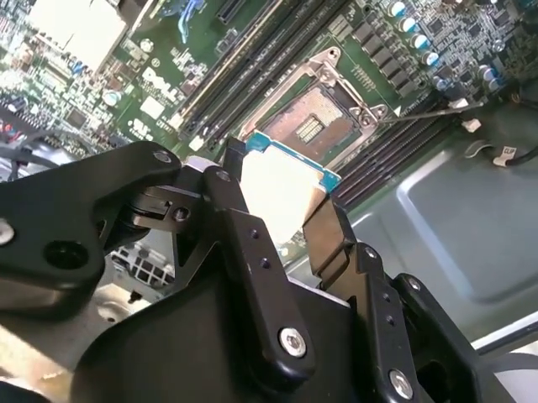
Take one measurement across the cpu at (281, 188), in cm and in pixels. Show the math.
True size ~ 4.0 cm
Edge pixels: (244, 157), (310, 212)
Apparent size = sqrt((310 - 244)**2 + (212 - 157)**2) = 86 px
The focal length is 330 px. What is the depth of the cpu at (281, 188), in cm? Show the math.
Distance from the camera = focal length * true size / apparent size = 330 * 4.0 / 86 = 15.3 cm
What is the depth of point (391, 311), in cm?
9.1
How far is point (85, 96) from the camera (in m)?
0.23
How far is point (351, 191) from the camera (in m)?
0.28
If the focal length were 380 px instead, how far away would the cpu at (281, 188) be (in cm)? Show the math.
Distance from the camera = focal length * true size / apparent size = 380 * 4.0 / 86 = 17.7 cm
